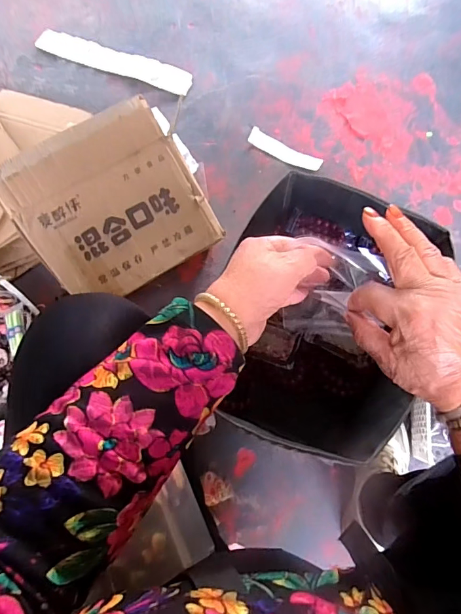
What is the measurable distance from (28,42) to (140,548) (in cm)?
114.3

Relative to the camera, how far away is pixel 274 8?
3.467 ft

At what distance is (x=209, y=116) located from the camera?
946 mm

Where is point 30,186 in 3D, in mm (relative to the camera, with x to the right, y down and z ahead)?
(-304, -184, 624)

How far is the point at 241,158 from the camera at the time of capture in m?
0.914

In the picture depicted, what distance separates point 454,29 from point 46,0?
1.051 meters

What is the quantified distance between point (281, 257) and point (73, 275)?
45.1 cm

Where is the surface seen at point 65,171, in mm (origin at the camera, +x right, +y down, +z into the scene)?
(-256, -211, 639)

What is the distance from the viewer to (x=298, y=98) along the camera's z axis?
0.972 metres

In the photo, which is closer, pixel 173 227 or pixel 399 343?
pixel 399 343

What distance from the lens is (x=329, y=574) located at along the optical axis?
0.988 feet

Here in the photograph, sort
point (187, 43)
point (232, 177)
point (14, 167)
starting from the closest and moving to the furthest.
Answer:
1. point (14, 167)
2. point (232, 177)
3. point (187, 43)

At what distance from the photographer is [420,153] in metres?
0.938

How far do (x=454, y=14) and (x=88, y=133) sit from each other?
105.0 centimetres

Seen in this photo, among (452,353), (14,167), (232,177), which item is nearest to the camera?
(452,353)

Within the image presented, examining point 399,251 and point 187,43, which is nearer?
point 399,251

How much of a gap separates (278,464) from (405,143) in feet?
2.499

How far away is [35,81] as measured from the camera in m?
0.961

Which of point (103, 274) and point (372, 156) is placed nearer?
point (103, 274)

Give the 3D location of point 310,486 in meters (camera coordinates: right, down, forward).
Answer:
(0.145, 0.324, 0.740)

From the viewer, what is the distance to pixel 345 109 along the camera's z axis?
0.964 m

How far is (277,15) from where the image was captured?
104.6 centimetres

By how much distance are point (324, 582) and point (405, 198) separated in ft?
2.640
